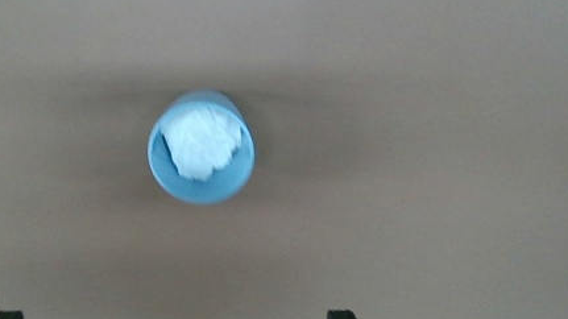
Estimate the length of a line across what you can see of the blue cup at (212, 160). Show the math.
Real size ≈ 8.6 cm
Edge pixels: (165, 113), (240, 188)
Apparent size = √((240 − 165)² + (188 − 113)²) = 106 px
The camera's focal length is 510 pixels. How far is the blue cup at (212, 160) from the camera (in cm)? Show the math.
Depth = focal length × real size / apparent size = 510 × 8.6 / 106 = 41.4 cm
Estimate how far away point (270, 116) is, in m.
0.478
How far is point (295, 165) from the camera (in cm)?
49.2
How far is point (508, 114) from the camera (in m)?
0.476
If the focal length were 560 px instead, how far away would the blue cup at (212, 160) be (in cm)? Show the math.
Depth = focal length × real size / apparent size = 560 × 8.6 / 106 = 45.4 cm
